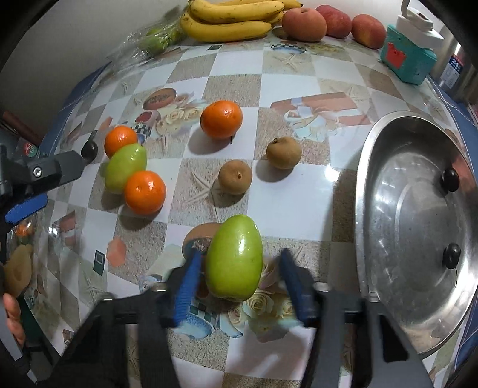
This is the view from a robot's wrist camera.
gripper opening for the green fruit near column 234, row 252 - 3.5 cm
the green fruit near column 234, row 252 depth estimate - 10.2 cm
